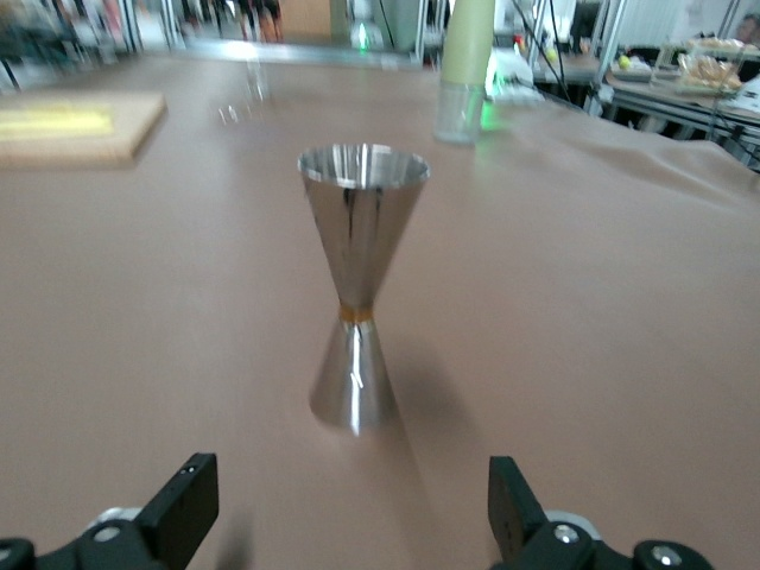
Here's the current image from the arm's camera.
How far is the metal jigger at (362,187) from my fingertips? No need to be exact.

About 10 centimeters from the metal jigger at (362,187).

